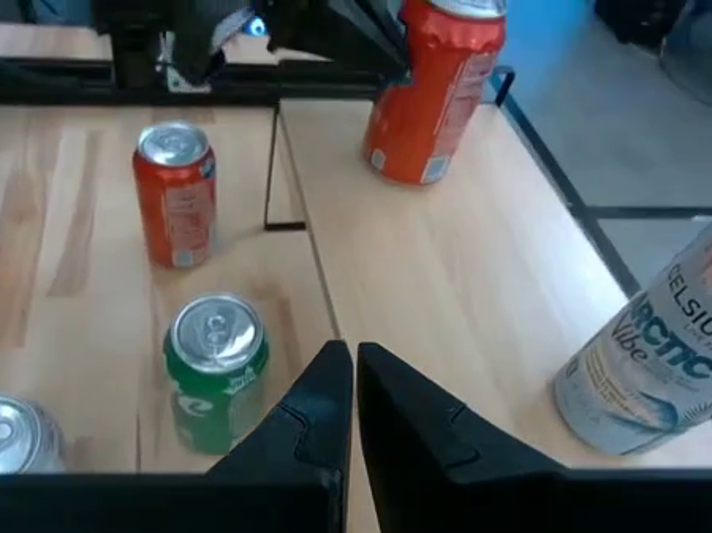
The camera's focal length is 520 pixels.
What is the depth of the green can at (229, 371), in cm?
29.6
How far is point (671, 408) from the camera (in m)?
0.216
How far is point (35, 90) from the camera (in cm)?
58.7
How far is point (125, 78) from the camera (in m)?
0.605
